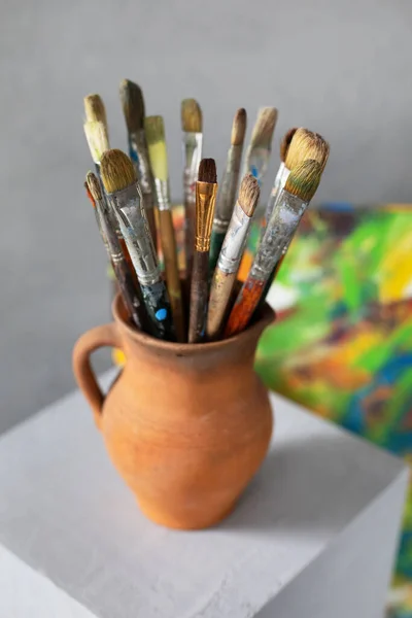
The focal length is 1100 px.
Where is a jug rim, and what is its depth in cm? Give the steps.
Pixel: (192, 346)
Edge pixels: (115, 321), (270, 323)
Apparent size = √((270 - 115)² + (323 - 321)²) = 155 px
True size ≈ 9.8 cm
Distance = focal length × true size / apparent size = 1100 × 9.8 / 155 = 69.5 cm
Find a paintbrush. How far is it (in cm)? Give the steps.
Pixel: (166, 217)
Edge pixels: (153, 116), (180, 341)
Apparent size = √((180 - 153)² + (341 - 116)²) = 227 px
True size ≈ 14.6 cm
Distance = focal length × true size / apparent size = 1100 × 14.6 / 227 = 70.7 cm
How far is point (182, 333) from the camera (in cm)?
73.2
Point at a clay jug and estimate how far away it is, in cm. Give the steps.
Pixel: (180, 419)
Edge pixels: (116, 298), (230, 510)
Apparent size = √((230 - 116)² + (510 - 298)²) = 241 px
True size ≈ 15.7 cm
Distance = focal length × true size / apparent size = 1100 × 15.7 / 241 = 71.7 cm
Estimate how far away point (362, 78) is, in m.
0.900
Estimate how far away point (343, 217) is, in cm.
92.3
